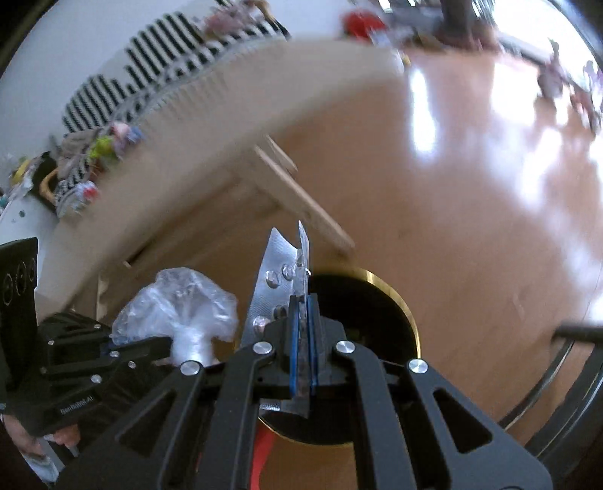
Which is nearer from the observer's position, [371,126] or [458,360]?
[458,360]

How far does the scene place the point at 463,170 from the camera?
1.927 ft

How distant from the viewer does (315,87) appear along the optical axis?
20.7cm

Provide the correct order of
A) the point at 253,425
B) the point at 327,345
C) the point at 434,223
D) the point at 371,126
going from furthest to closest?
1. the point at 371,126
2. the point at 434,223
3. the point at 327,345
4. the point at 253,425

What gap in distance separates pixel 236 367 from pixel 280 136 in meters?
1.015

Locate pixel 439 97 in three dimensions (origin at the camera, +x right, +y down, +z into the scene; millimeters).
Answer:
(657, -706, 790)

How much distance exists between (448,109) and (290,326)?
1112mm

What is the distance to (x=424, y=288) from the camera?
0.487 meters

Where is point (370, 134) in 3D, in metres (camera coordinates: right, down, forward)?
(0.259, -0.417, 0.779)

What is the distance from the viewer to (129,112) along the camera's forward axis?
0.772m

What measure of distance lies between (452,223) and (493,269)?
0.171 metres

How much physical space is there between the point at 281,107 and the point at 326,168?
0.578 meters

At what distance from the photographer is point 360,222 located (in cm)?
62.1

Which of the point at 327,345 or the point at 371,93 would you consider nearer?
the point at 327,345

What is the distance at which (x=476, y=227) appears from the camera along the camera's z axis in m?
0.500

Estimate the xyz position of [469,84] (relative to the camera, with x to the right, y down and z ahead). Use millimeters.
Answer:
(944, -910, 798)

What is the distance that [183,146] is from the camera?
0.240 meters

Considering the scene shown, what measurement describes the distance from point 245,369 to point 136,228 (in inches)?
9.02

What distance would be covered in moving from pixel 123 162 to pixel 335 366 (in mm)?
503

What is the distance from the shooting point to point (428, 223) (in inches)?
21.83

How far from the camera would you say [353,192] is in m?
0.675

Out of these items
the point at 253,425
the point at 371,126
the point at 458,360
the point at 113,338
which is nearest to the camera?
the point at 253,425

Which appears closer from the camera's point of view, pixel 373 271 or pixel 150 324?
pixel 150 324
